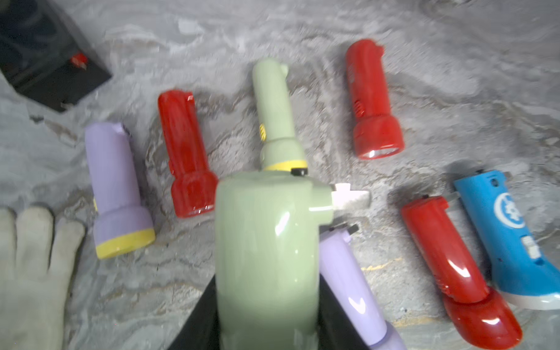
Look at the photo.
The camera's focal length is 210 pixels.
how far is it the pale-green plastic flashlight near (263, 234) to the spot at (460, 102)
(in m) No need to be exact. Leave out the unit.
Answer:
0.31
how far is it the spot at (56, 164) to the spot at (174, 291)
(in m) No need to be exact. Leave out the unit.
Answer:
0.19
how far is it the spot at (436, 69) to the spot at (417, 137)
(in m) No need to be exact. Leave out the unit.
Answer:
0.09
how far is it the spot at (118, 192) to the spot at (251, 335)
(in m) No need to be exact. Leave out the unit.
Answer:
0.19
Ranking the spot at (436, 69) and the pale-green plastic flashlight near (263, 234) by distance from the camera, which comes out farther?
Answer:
spot at (436, 69)
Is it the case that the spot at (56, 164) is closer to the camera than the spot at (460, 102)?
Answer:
Yes.
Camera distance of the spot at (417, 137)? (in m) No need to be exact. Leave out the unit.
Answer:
0.25
